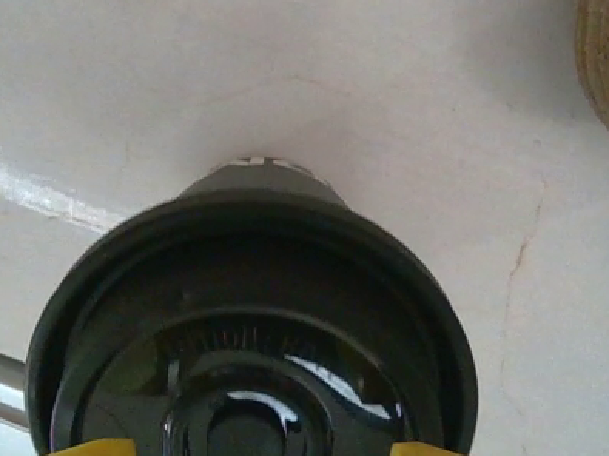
Could you estimate how far point (168, 268) is from the camera? I'd say 10.3 cm.
Could you estimate how far point (284, 404) is from the camera? I'd say 10.0 cm.
Could you estimate how far point (74, 170) is from the camera? I'd say 21.0 cm.
Could you estimate how far point (316, 365) is from the camera? I'd say 9.9 cm.
Could you estimate how far point (267, 381) is from the camera? I'd say 9.8 cm.
